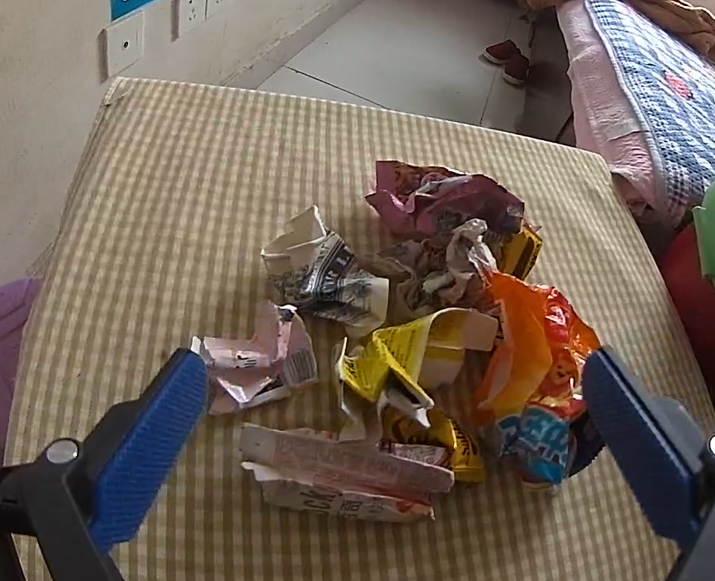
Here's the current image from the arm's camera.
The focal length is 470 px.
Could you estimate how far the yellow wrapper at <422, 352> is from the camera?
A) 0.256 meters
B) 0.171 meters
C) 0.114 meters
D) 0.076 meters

A)

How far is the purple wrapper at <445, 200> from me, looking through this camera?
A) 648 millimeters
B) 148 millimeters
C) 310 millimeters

C)

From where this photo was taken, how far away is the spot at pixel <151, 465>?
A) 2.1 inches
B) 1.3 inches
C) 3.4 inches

C)

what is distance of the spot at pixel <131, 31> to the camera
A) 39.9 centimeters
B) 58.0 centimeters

B)

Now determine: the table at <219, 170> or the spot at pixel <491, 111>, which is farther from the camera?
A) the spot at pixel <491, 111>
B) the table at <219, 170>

A)

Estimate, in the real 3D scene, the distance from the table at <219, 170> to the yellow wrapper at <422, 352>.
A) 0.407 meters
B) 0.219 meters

B)

